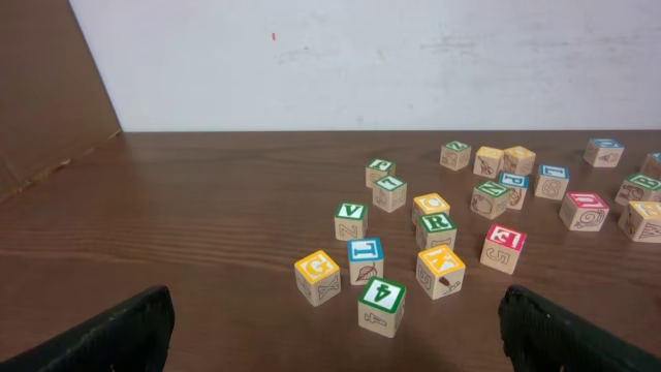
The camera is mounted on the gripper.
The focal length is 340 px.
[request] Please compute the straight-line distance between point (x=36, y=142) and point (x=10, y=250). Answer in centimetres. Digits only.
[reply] 22.0
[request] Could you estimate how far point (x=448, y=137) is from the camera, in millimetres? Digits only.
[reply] 570
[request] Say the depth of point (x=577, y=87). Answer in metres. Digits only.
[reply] 0.537
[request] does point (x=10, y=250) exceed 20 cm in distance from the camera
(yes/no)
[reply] Yes.
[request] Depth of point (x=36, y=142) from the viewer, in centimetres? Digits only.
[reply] 51.9
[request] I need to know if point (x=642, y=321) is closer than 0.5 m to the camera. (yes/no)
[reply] Yes.
